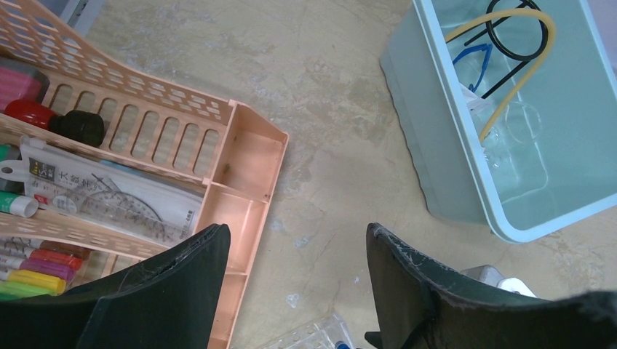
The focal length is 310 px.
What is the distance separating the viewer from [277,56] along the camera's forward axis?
41.4 cm

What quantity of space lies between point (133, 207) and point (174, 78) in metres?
0.164

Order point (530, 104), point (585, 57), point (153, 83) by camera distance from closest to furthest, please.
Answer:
point (153, 83), point (585, 57), point (530, 104)

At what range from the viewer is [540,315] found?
0.042 m

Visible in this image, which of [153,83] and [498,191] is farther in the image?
[498,191]

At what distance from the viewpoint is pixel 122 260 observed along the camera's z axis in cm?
34.1

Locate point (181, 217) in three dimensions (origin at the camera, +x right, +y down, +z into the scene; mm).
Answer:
(-140, 42, 332)

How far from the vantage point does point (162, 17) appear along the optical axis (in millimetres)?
387

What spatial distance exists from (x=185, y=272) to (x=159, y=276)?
13mm

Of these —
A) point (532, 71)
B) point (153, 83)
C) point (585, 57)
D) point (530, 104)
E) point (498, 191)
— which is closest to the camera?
point (153, 83)

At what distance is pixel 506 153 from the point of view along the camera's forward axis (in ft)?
1.538

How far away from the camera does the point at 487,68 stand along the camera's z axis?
461mm

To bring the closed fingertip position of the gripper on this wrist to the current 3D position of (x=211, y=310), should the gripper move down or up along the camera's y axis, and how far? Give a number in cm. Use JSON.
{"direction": "down", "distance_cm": 2.7}

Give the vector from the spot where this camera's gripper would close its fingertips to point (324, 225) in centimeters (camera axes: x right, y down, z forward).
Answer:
(2.3, 3.6, 25.0)

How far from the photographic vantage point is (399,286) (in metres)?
0.094

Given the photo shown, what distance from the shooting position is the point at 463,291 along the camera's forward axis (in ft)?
0.232

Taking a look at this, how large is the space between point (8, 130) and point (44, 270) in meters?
0.137

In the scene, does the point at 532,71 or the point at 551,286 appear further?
the point at 551,286

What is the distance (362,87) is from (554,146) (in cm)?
26.9

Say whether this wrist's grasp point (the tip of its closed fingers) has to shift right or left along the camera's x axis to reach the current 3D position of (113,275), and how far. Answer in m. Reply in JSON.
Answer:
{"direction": "left", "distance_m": 0.046}

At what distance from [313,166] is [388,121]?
5.03 inches

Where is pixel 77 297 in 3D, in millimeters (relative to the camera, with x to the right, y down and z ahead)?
(-47, 24, 61)

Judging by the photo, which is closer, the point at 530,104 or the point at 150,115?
the point at 150,115

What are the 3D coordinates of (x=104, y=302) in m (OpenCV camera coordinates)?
(-0.039, 0.024, 0.058)

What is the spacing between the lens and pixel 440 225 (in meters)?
0.436

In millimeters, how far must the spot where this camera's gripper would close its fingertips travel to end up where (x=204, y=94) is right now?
209

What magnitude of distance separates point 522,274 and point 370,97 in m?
0.342
